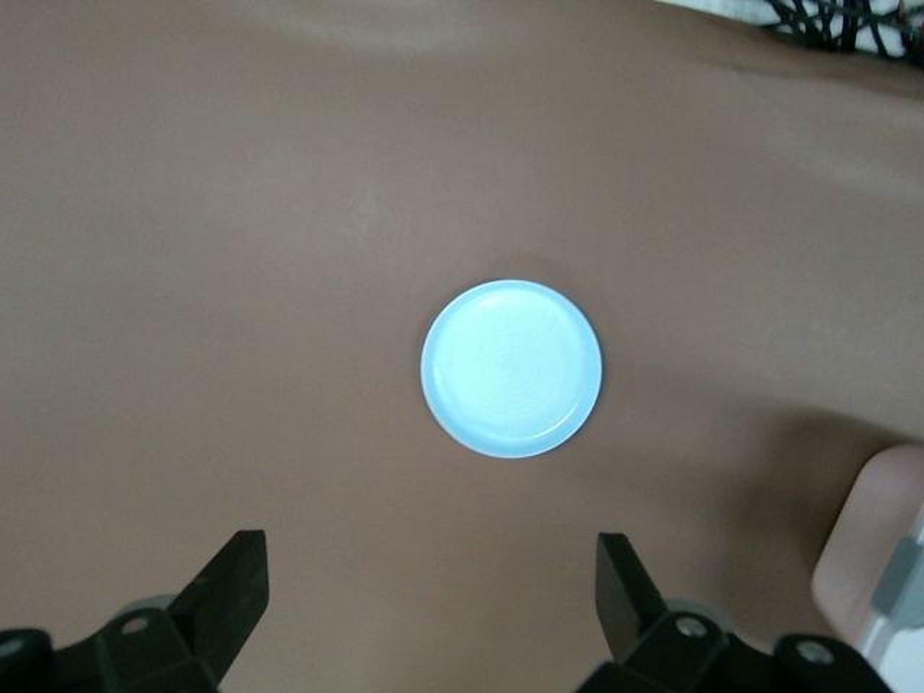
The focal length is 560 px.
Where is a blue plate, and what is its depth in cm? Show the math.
Position in the image: (511, 368)
Endpoints: (420, 368), (602, 368)
Size in the image = 602 − 420 = 182 px
Physical size ≈ 19.0 cm
Distance from the camera = focal length × physical size / size in the image = 560 × 19.0 / 182 = 58.5 cm
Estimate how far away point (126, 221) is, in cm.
64.4
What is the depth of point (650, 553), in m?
0.60
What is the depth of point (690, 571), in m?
0.59
